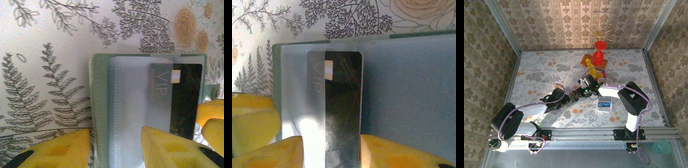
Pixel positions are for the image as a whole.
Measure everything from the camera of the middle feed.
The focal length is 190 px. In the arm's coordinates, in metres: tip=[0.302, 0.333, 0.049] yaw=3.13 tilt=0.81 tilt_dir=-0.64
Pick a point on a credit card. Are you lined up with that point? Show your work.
Credit card: at (343, 101)
Spot straight below the gripper: (354, 134)
Error right in the image ≈ -0.007 m
Error up in the image ≈ 0.018 m
Image right, in the arm's axes = (cos(yaw), sin(yaw)) = (cos(3.13), sin(3.13)) = (-1.000, 0.012)
Image up, in the arm's axes = (-sin(yaw), cos(yaw)) = (-0.012, -1.000)
Move = error right × image right + error up × image up = -0.007 × (-1.000, 0.012) + 0.018 × (-0.012, -1.000) = (0.007, -0.018) m
Target = tip + move = (0.302, 0.333) + (0.007, -0.018) = (0.309, 0.315) m
Distance to move = √(0.007² + (-0.018)²) = 0.019 m
Lined up (within 0.02 m)? 0.019 < 0.02, so yes
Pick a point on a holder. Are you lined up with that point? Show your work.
Holder: at (417, 81)
Spot straight below the gripper: (354, 134)
Error right in the image ≈ 0.032 m
Error up in the image ≈ 0.030 m
Image right, in the arm's axes = (cos(yaw), sin(yaw)) = (cos(3.13), sin(3.13)) = (-1.000, 0.012)
Image up, in the arm's axes = (-sin(yaw), cos(yaw)) = (-0.012, -1.000)
Move = error right × image right + error up × image up = 0.032 × (-1.000, 0.012) + 0.030 × (-0.012, -1.000) = (-0.032, -0.030) m
Target = tip + move = (0.302, 0.333) + (-0.032, -0.030) = (0.270, 0.303) m
Distance to move = √((-0.032)² + (-0.030)²) = 0.044 m
Lined up (within 0.02 m)? 0.044 ≥ 0.02, so no
